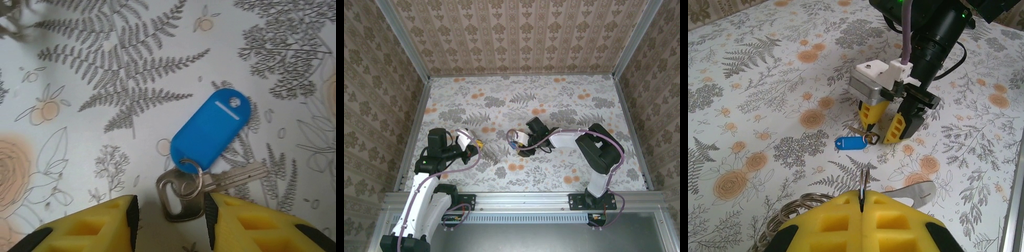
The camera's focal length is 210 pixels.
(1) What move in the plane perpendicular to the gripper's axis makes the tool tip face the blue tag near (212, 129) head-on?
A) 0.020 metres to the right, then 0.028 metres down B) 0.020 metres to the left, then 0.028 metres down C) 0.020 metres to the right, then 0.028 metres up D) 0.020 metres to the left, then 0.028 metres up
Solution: C
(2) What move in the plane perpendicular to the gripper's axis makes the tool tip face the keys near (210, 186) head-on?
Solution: 0.018 metres to the right, then 0.004 metres up.
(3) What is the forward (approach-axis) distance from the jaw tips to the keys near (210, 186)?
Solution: 0.006 metres.
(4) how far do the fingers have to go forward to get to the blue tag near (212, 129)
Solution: 0.020 metres.
